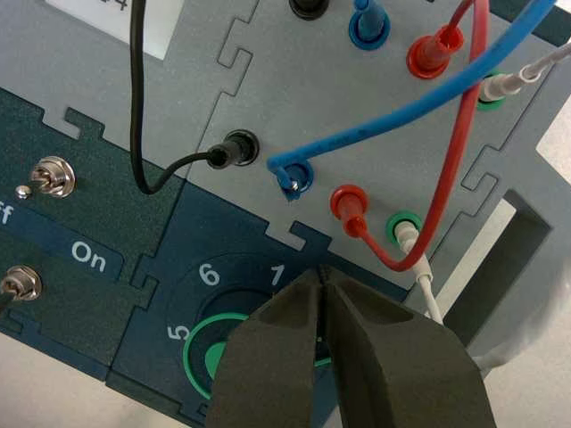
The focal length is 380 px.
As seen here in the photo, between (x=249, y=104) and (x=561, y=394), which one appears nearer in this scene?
(x=249, y=104)

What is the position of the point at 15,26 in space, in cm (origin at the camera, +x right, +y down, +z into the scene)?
(-10.1, -7.0, 14.4)

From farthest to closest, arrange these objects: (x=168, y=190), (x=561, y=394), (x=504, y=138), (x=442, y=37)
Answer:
(x=561, y=394)
(x=168, y=190)
(x=504, y=138)
(x=442, y=37)

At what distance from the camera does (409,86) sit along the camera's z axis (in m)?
0.13

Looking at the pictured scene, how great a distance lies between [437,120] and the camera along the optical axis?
132mm

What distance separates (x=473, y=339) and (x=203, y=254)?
0.11m

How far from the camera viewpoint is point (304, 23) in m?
0.13

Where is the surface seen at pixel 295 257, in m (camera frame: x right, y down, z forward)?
(0.004, 0.017, 0.151)

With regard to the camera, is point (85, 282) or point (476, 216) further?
point (85, 282)

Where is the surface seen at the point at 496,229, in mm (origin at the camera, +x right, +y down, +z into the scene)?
(94, 7, 166)

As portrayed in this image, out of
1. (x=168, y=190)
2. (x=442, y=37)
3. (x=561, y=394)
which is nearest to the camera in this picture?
(x=442, y=37)

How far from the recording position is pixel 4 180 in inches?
6.27

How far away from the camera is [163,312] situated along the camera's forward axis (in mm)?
165

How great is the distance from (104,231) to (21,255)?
1.66 inches

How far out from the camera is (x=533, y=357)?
236mm

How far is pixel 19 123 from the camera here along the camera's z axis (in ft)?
0.50

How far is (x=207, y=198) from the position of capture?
0.15 metres

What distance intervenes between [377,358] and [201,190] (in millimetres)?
105

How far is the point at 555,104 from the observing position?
0.13 meters

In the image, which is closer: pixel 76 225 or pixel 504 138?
pixel 504 138

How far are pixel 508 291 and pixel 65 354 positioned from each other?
0.20 m

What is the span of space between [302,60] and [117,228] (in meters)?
0.10
